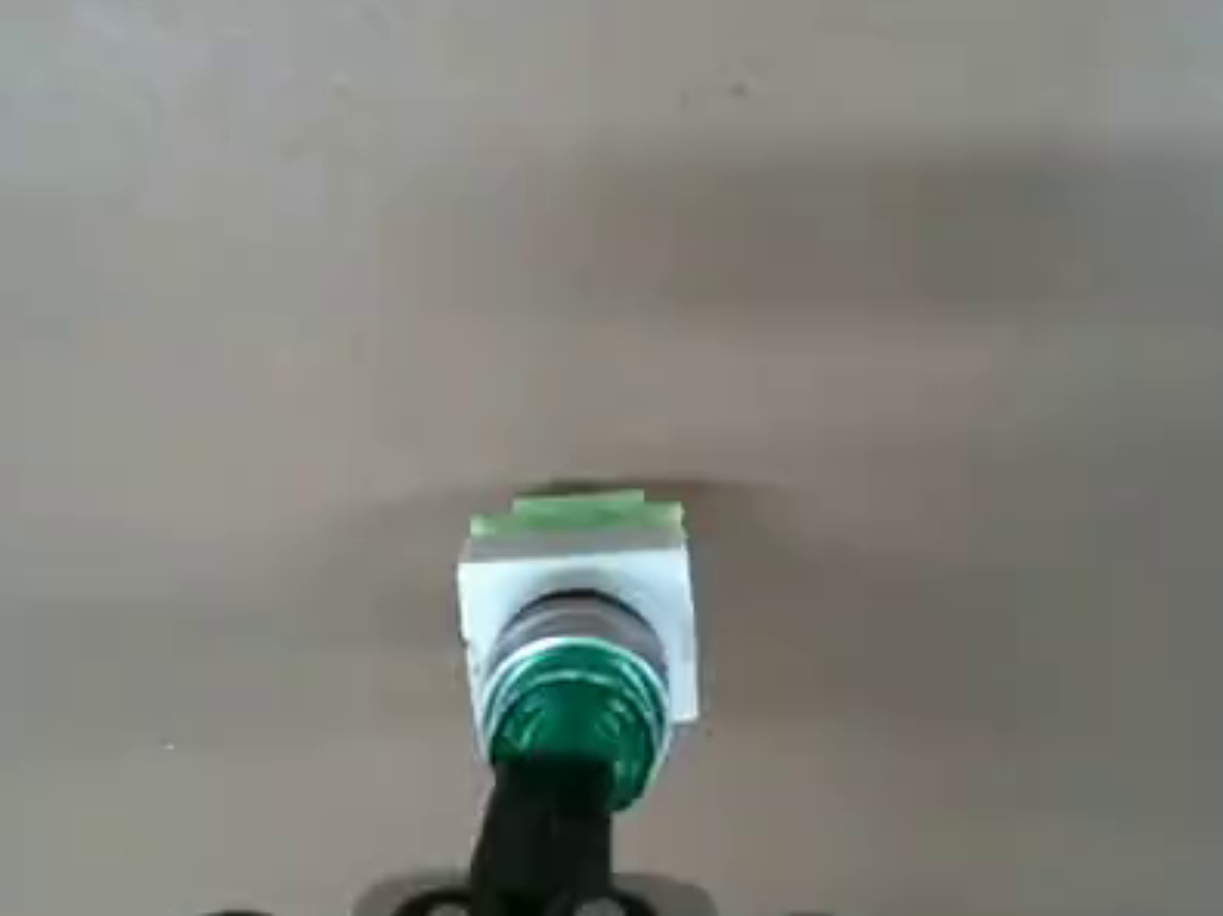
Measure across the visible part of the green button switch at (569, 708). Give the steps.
Physical size ~ 2.7 cm
Endpoints: (491, 678), (667, 747)
Size in the image = sqrt((667 - 491)**2 + (747 - 678)**2) = 189 px
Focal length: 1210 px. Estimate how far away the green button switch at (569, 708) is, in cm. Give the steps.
Distance = focal length * physical size / size in the image = 1210 * 2.7 / 189 = 17.3 cm
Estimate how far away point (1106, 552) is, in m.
0.234
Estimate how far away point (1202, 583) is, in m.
0.236
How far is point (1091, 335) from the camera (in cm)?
22.4
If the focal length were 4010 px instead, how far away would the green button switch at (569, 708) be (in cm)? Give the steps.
Distance = focal length * physical size / size in the image = 4010 * 2.7 / 189 = 57.3 cm
